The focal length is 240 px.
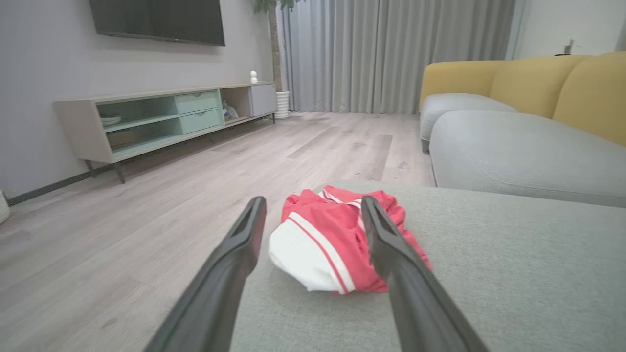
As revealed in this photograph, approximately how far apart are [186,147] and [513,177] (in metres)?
2.334

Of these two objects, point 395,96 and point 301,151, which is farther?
point 395,96

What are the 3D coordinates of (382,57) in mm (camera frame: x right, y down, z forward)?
(979, -1811, 3320)

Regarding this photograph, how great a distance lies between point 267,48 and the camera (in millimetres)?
3242

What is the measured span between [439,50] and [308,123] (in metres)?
1.982

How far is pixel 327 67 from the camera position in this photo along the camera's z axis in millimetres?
3615

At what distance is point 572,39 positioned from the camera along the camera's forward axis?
1586 mm

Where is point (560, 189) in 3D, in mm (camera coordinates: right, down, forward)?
(558, 9, 514)

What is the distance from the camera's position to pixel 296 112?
3.927 meters

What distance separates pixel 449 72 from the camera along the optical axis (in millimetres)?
2522

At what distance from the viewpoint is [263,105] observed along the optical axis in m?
2.740

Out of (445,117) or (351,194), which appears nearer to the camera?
(351,194)

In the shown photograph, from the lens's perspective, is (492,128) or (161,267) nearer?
(161,267)

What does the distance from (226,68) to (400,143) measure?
2013 mm

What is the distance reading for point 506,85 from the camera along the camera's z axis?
1927mm

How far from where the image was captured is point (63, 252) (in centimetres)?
88.5

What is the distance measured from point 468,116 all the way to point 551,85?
0.630 meters
